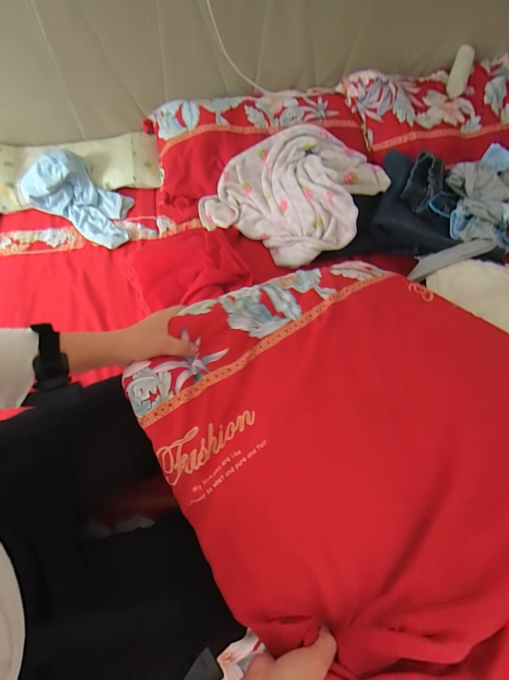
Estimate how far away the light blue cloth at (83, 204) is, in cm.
87.0
